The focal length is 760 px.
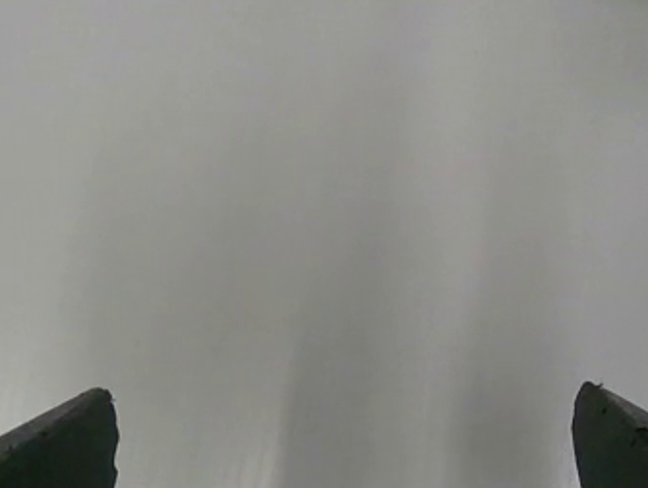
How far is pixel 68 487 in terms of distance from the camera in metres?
0.121

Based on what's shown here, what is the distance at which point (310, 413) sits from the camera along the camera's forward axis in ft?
0.751

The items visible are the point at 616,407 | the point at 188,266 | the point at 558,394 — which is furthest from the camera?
the point at 188,266

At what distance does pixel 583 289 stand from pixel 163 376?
0.133m

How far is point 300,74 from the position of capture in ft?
0.850

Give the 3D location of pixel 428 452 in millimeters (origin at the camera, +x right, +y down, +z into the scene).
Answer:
(31, 62, 221)

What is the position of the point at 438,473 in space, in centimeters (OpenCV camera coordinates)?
(3.4, 6.8, 21.9)

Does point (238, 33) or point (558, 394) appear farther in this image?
point (238, 33)

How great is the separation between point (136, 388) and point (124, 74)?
10.8cm

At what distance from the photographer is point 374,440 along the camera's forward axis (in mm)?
224

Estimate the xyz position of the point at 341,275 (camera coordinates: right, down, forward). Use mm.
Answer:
(6, 10, 239)

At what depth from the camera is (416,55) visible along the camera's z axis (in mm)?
255

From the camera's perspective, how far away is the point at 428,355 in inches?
8.99

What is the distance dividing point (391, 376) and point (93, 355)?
95 millimetres

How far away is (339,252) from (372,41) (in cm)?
7.3

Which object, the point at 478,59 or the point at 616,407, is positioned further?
the point at 478,59

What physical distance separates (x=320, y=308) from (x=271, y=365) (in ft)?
0.075

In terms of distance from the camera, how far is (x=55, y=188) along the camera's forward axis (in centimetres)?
26.1

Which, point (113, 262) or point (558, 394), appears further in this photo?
point (113, 262)

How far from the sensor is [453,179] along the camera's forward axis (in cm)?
24.2

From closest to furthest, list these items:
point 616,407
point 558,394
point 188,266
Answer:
1. point 616,407
2. point 558,394
3. point 188,266

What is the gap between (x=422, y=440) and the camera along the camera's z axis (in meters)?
0.222

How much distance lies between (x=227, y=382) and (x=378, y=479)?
0.181ft
